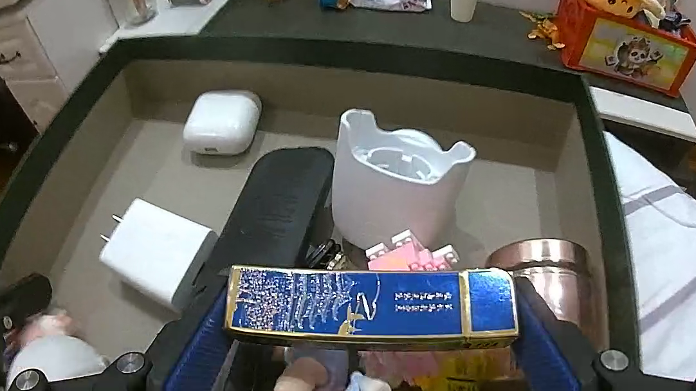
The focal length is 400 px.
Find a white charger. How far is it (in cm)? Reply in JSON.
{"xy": [158, 253], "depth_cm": 15.7}
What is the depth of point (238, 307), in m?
0.10
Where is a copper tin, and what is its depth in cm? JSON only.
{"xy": [550, 272], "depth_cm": 13.0}
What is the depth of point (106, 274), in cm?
17.4
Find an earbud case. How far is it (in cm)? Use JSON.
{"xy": [222, 120], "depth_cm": 20.9}
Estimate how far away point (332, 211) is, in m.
0.18
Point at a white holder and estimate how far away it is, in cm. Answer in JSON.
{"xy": [395, 181], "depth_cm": 14.7}
